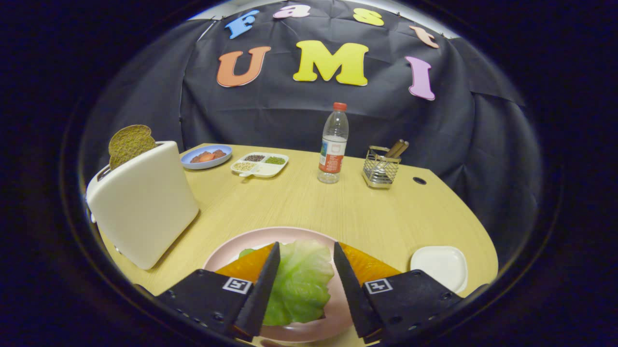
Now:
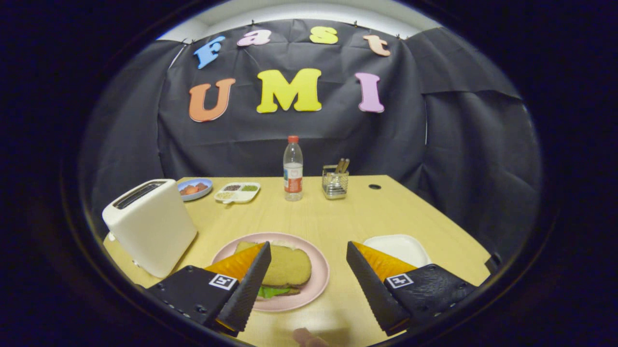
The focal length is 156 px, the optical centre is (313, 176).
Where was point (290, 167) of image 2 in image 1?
[332, 141]
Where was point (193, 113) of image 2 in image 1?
[221, 79]
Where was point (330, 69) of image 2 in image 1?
[378, 47]
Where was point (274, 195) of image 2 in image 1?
[305, 173]
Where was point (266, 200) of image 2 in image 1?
[294, 177]
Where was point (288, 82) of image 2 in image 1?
[331, 53]
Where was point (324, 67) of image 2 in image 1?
[371, 45]
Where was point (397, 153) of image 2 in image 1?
[440, 148]
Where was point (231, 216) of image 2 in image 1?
[247, 193]
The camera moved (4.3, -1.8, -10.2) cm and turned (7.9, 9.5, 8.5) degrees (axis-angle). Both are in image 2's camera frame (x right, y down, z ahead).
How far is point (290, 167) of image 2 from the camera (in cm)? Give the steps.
Same point in image 1: (332, 141)
Lens distortion: too large to triangulate
Depth by eye ≈ 48.8 cm
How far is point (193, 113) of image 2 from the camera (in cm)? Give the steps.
Same point in image 1: (221, 79)
Lens distortion: too large to triangulate
Depth by eye ≈ 64.5 cm
